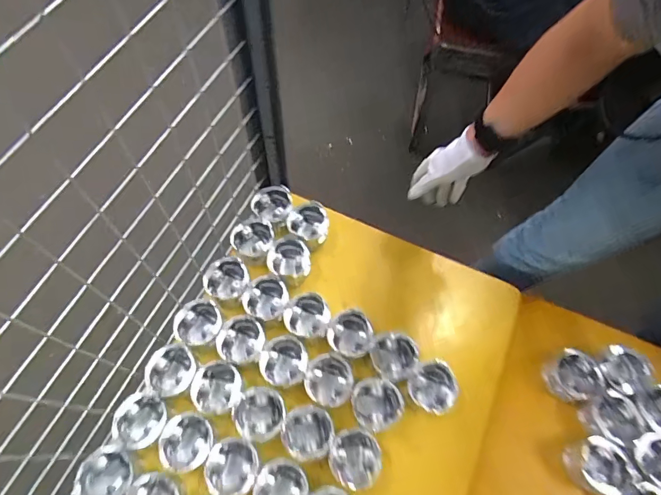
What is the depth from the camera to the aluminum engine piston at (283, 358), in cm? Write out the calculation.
Edges: (284, 335), (284, 387)
Actual size across the line of sight ~ 8.0 cm
Size in the image = 387 - 335 = 52 px
Focal length ~ 430 px
Depth = focal length * actual size / size in the image = 430 * 8.0 / 52 = 66.2 cm
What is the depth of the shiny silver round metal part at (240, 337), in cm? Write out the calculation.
Edges: (241, 315), (241, 366)
Actual size across the line of sight ~ 7.8 cm
Size in the image = 366 - 315 = 51 px
Depth = focal length * actual size / size in the image = 430 * 7.8 / 51 = 65.8 cm
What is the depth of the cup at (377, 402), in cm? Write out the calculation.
Edges: (377, 377), (377, 432)
Actual size across the line of sight ~ 8.2 cm
Size in the image = 432 - 377 = 55 px
Depth = focal length * actual size / size in the image = 430 * 8.2 / 55 = 64.1 cm
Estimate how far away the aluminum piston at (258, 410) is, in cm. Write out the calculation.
Edges: (258, 386), (258, 442)
Actual size across the line of sight ~ 8.0 cm
Size in the image = 442 - 386 = 56 px
Depth = focal length * actual size / size in the image = 430 * 8.0 / 56 = 61.4 cm
